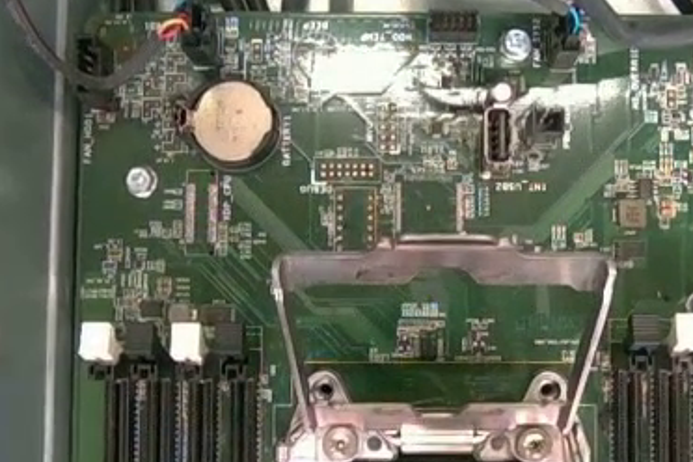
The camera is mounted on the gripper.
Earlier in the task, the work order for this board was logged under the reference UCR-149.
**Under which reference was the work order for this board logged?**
UCR-149

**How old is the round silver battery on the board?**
The age of the battery cannot be determined from the photo.

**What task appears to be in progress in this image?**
Computer motherboard assembly or servicing

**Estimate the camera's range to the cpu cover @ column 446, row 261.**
The cpu cover @ column 446, row 261 sits about 18.4 centimeters away.

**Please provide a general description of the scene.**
The photo shows a green circuit board viewed from above, with a metal socket frame near the bottom centre and a round silver battery towards the upper left. Dark memory slots with black and white end clips stand on both sides of the frame. Cables are plugged in along the top edge, and a bright reflection covers part of the upper board.

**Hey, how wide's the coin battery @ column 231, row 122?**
Best guess: 2.4 centimeters.

